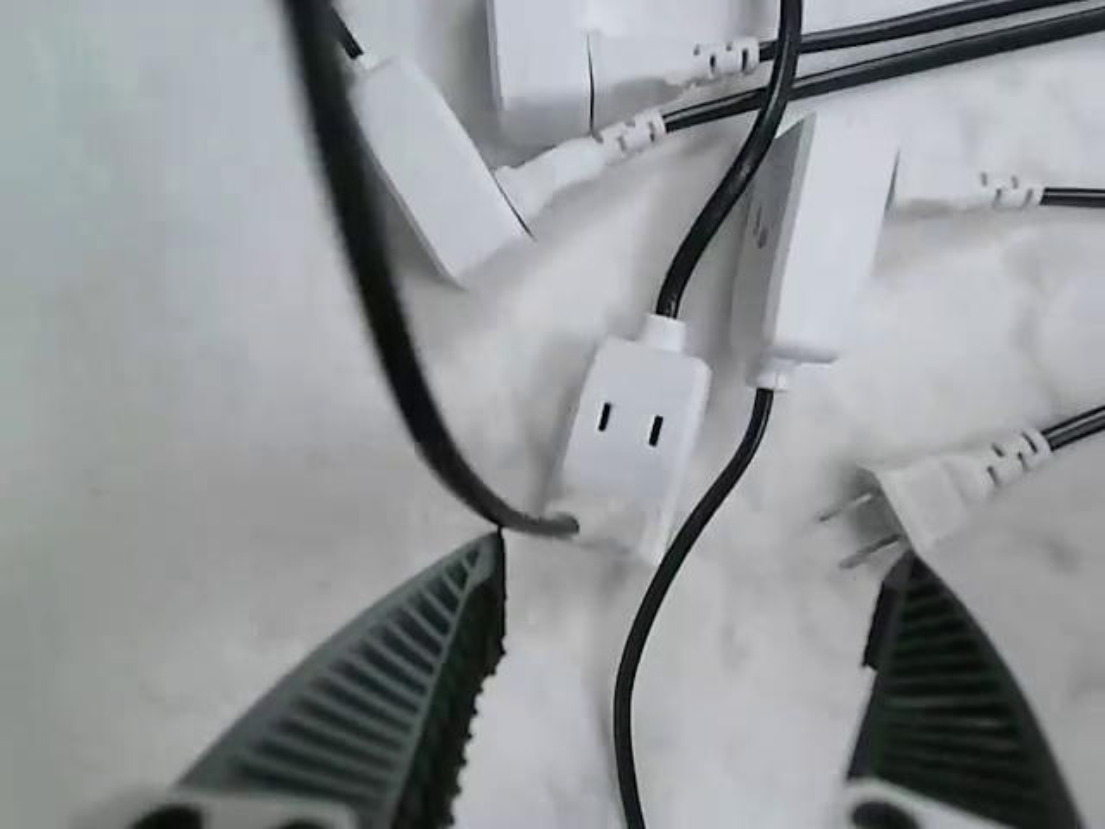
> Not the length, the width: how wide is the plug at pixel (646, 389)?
28 millimetres
